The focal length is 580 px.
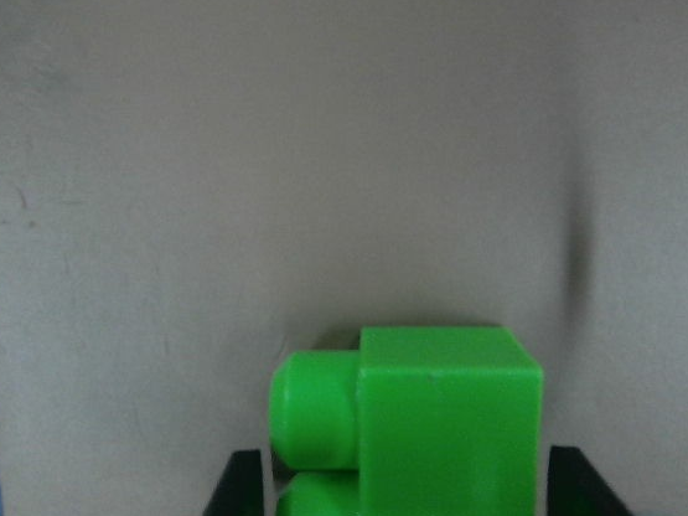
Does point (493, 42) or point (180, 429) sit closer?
point (493, 42)

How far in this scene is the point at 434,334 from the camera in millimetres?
140

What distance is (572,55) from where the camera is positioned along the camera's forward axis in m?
0.136

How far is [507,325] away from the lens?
14.8 centimetres

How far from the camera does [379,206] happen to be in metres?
0.144

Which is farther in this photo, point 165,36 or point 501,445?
point 165,36

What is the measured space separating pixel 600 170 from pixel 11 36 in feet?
0.479

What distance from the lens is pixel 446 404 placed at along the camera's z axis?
11.7cm

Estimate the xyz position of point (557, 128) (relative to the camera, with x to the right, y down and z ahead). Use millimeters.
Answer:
(52, -32, 139)

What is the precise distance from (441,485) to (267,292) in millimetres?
63

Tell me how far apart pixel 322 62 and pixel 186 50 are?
0.107 ft

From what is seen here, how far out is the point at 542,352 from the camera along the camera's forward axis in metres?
0.149

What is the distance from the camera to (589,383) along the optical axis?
5.93 inches

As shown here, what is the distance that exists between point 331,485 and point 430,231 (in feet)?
0.215

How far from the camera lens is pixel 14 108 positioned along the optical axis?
14.3 cm

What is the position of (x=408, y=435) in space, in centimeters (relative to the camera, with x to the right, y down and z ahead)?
(1.3, 3.7, 11.8)

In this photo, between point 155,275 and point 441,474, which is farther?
point 155,275

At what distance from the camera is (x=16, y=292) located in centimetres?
15.1

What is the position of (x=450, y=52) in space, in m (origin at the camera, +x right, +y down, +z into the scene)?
(0.025, -0.049, 0.137)

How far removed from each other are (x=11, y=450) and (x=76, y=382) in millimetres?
28

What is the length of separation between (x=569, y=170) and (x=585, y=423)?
0.068 m
